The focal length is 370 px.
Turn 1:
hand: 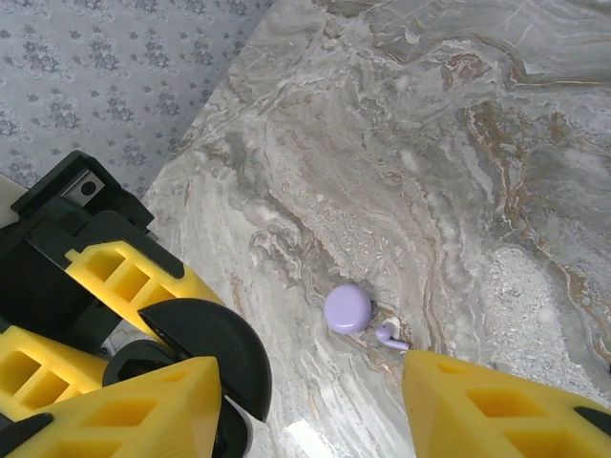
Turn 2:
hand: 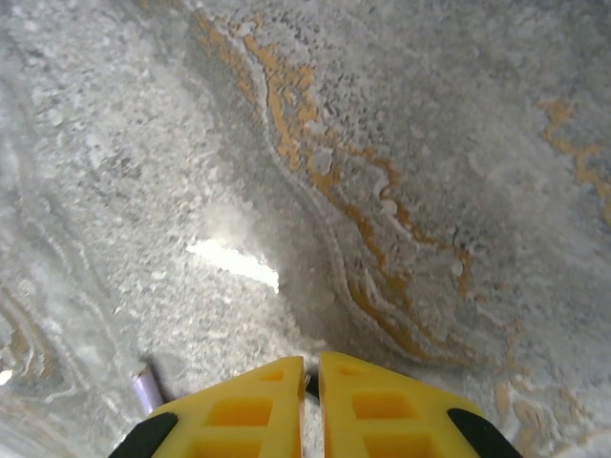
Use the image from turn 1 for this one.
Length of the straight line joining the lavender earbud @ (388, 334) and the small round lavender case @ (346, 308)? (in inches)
1.8 inches

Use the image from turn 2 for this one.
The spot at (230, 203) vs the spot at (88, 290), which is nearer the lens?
the spot at (230, 203)

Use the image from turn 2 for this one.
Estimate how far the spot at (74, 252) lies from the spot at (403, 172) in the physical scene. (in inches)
3.6 inches

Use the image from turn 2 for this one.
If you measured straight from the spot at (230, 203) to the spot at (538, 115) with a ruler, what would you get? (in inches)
2.5 inches

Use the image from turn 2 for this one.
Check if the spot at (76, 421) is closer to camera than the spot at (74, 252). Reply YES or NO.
NO

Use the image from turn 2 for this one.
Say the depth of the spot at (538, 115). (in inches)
2.6 inches

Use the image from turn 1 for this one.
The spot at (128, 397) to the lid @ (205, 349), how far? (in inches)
1.3 inches

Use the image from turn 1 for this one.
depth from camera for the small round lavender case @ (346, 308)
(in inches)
14.3 inches

